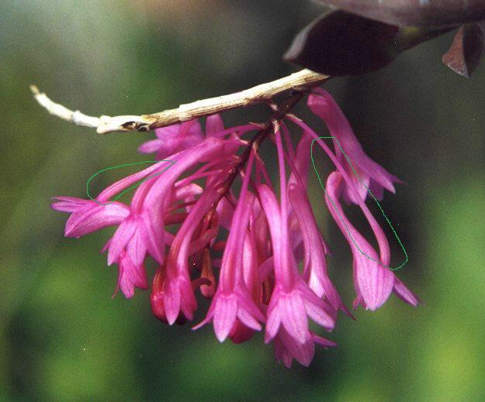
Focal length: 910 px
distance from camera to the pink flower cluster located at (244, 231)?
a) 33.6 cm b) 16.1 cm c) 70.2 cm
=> b
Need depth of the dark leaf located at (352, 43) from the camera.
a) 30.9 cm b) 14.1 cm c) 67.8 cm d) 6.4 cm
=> b
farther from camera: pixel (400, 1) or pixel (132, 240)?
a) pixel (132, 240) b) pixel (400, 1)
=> a
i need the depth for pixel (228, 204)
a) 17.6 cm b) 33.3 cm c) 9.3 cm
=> a
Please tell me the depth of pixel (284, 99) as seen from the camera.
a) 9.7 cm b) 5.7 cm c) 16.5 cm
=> c
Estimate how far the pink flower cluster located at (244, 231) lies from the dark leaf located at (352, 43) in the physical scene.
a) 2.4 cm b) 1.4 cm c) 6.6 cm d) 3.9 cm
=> d
